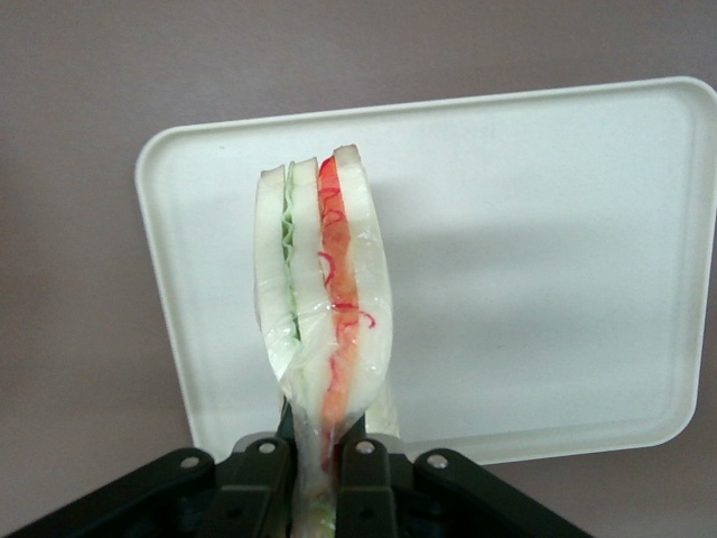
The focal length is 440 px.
Looking at the spot at pixel (x=67, y=362) and the sandwich at pixel (x=323, y=325), the camera sits closer to the sandwich at pixel (x=323, y=325).
Straight-line distance, the spot at pixel (x=580, y=103) to the sandwich at pixel (x=323, y=325): 24.8 centimeters.
The z-distance from the camera to the spot at pixel (x=194, y=420) is 32.6 centimeters.
Measured in 3D, the distance from the spot at pixel (x=521, y=182) to the spot at pixel (x=632, y=165) is 7.6 centimeters.
Along the camera's viewing axis, the spot at pixel (x=632, y=165) is 29.3 centimeters out.
The z-distance from the camera to the spot at pixel (x=580, y=103) is 28.2 centimeters.
